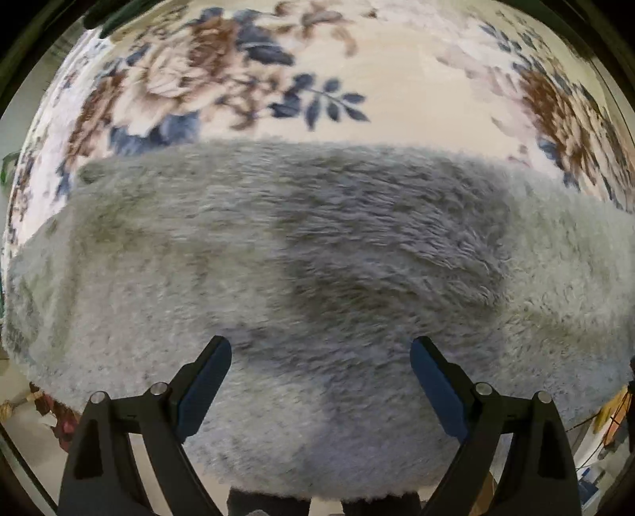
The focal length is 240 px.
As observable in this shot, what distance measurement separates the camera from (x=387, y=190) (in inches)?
6.07

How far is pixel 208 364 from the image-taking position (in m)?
0.087

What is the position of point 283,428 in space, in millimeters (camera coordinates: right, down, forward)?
(-27, 123, 160)

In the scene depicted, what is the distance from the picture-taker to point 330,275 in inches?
6.12

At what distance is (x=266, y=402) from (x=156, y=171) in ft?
0.703

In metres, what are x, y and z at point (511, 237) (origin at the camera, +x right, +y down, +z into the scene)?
(0.150, -0.025, 0.144)

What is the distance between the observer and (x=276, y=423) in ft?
0.524

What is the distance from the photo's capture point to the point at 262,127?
167mm

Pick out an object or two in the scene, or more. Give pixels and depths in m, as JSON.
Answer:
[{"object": "floral blanket", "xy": [397, 79], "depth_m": 0.155}, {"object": "pants", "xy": [278, 258], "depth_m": 0.157}]

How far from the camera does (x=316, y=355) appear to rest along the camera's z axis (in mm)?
157

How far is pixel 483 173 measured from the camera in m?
0.150

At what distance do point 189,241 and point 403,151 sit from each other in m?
0.169

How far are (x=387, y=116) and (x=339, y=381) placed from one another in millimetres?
201

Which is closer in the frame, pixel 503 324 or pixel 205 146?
pixel 503 324

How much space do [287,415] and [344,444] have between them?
53 mm

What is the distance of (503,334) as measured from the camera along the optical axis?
0.148 meters
